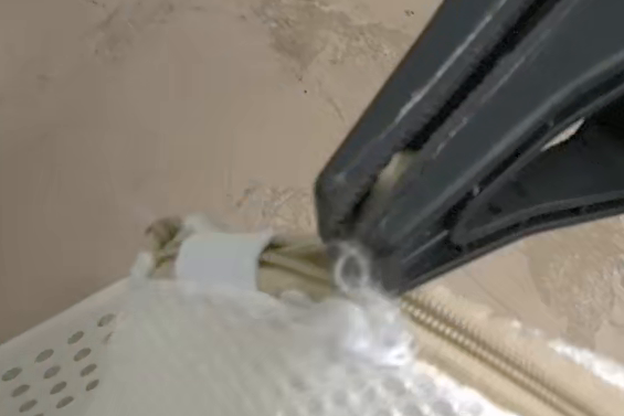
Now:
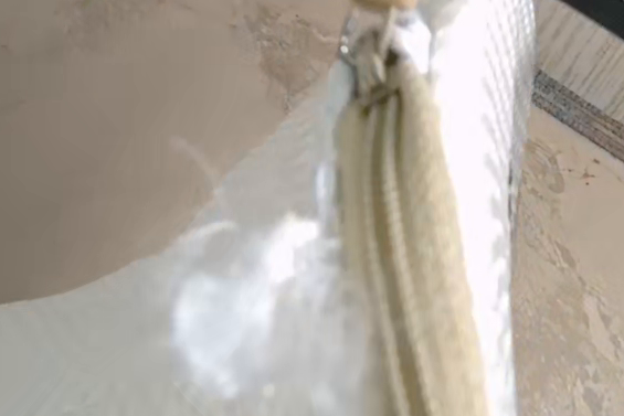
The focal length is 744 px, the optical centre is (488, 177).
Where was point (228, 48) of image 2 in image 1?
[240, 37]
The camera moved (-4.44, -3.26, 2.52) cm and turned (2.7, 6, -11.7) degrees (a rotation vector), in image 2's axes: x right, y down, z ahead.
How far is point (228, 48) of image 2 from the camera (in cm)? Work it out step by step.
In image 1: (240, 37)
Lens distortion: small, but non-square pixels can throw off triangulation
Estimated depth ≈ 56.6 cm
